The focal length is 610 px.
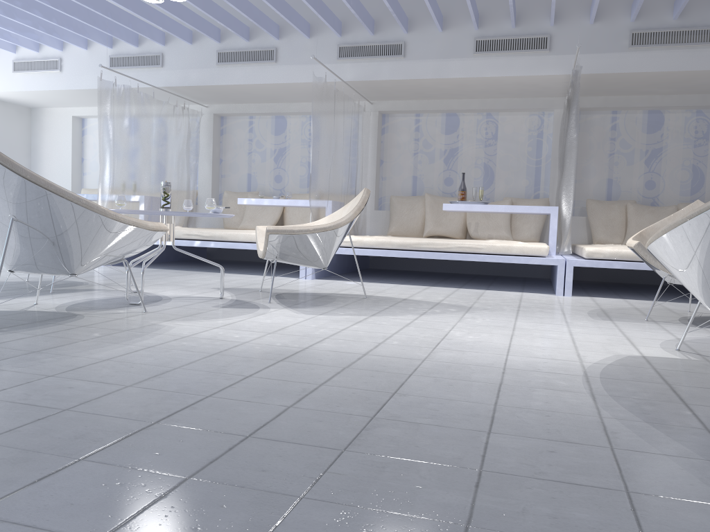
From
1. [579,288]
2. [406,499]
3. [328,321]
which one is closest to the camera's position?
[406,499]

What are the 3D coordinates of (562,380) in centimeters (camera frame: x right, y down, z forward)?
(69, 38, 206)

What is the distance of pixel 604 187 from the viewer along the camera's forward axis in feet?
22.5

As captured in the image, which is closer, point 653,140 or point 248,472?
point 248,472

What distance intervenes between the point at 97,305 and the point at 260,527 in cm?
274

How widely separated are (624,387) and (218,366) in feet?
4.38

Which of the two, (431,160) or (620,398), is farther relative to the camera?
(431,160)

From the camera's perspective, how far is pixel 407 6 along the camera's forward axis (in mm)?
6174

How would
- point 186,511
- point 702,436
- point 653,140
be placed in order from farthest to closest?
point 653,140 > point 702,436 > point 186,511

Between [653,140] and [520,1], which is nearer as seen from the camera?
[520,1]

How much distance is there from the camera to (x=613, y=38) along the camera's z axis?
18.6ft

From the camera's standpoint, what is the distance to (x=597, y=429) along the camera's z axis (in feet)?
5.07

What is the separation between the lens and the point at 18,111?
853 centimetres

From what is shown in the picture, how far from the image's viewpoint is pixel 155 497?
3.52ft

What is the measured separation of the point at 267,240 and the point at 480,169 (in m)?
4.18

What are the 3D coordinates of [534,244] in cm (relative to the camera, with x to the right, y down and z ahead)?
(147, -17, 506)

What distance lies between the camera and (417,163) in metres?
7.43

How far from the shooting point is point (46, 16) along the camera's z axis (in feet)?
20.3

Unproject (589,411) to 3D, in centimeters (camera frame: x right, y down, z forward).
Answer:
(65, 40, 171)

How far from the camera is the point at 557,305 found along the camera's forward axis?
14.0ft

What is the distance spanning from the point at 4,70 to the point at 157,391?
7.53 metres

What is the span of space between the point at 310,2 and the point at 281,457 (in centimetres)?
505

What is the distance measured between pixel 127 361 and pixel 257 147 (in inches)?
246
